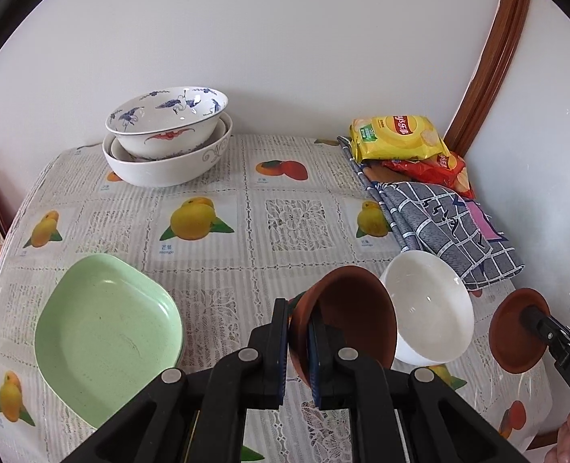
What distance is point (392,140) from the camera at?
Roughly 39.0 cm from the viewpoint.
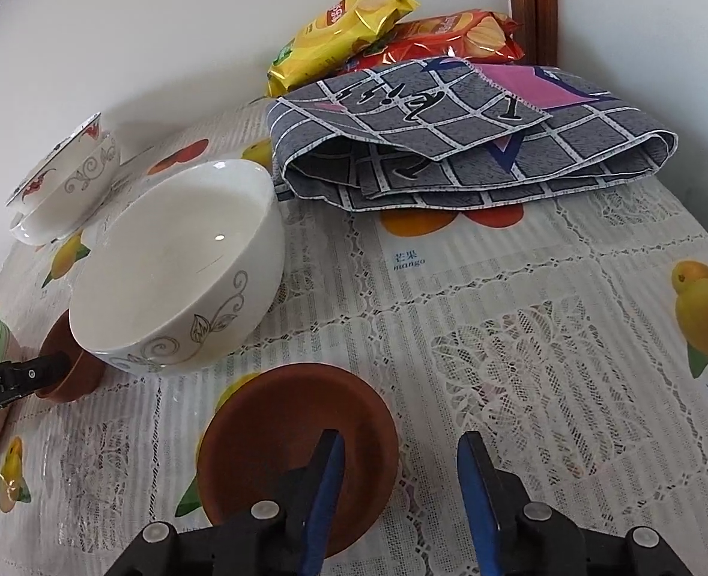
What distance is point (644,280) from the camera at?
Roughly 15.1 cm from the viewpoint.
